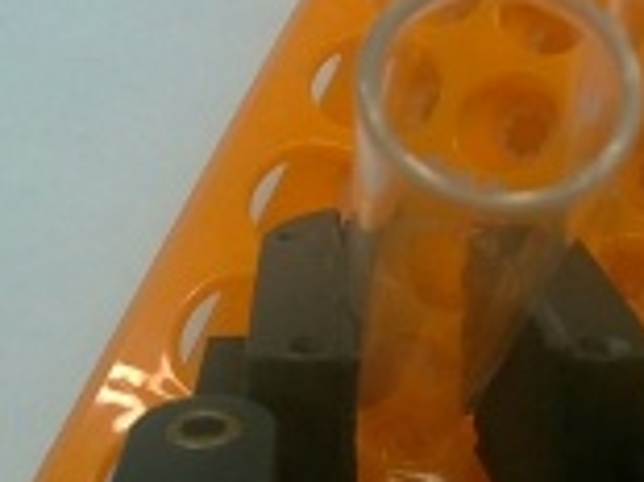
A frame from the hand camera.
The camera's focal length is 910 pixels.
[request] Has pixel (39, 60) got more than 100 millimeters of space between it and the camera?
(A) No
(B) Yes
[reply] B
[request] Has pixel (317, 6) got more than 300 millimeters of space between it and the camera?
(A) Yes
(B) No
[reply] B
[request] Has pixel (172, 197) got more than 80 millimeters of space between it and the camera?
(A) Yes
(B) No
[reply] A
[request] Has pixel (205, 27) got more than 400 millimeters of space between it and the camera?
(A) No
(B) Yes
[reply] A
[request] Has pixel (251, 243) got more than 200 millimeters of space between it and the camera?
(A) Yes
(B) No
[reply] B
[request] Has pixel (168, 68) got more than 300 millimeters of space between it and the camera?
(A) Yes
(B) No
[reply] B
